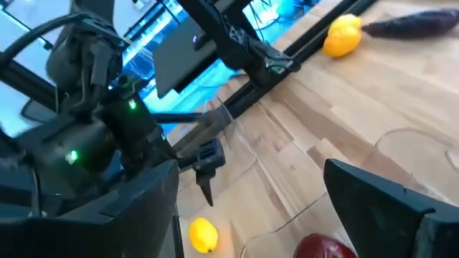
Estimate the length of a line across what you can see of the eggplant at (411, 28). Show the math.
True size: about 4.3 cm
Edge pixels: (409, 15), (413, 38)
Size in the image = sqrt((413 - 409)^2 + (38 - 15)^2) = 23 px
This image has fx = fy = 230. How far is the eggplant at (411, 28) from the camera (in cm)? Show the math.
Distance = focal length * true size / size in the image = 230 * 4.3 / 23 = 43.0 cm
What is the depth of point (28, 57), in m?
2.51
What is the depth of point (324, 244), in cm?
26.6
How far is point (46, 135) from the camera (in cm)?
20.9
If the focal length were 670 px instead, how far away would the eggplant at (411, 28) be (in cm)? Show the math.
Distance = focal length * true size / size in the image = 670 * 4.3 / 23 = 125.3 cm
